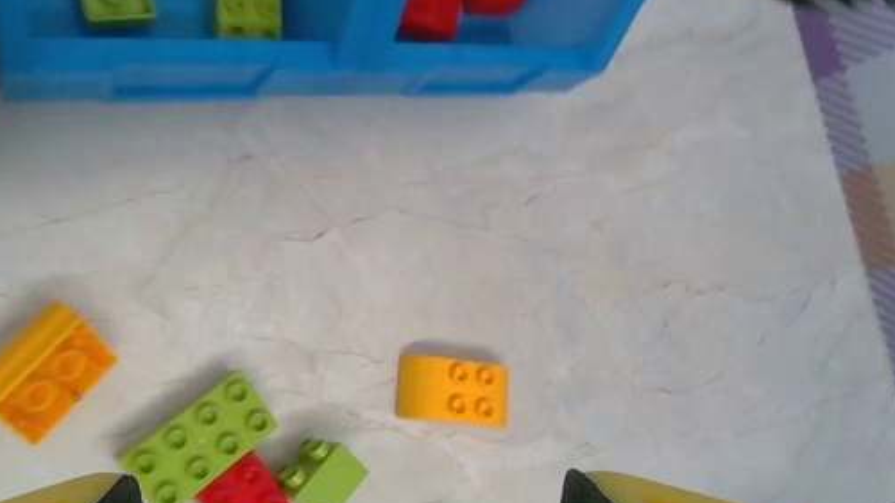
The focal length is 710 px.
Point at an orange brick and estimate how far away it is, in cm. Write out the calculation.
Position in the image: (45, 371)
Opposite edges: (11, 340), (74, 403)
Size in the image = √((74 − 11)² + (403 − 340)²) = 89 px
True size ≈ 3.6 cm
Distance = focal length × true size ÷ size in the image = 710 × 3.6 ÷ 89 = 28.7 cm
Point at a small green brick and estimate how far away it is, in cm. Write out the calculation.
Position in the image: (323, 478)
Opposite edges: (298, 456), (346, 501)
Size in the image = √((346 − 298)² + (501 − 456)²) = 66 px
True size ≈ 3.0 cm
Distance = focal length × true size ÷ size in the image = 710 × 3.0 ÷ 66 = 32.3 cm
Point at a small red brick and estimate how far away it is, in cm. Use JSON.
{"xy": [242, 502], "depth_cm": 30.3}
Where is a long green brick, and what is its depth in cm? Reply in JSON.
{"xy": [199, 443], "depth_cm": 30.0}
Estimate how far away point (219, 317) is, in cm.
33.3
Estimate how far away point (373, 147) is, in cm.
38.4
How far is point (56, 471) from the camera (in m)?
0.293
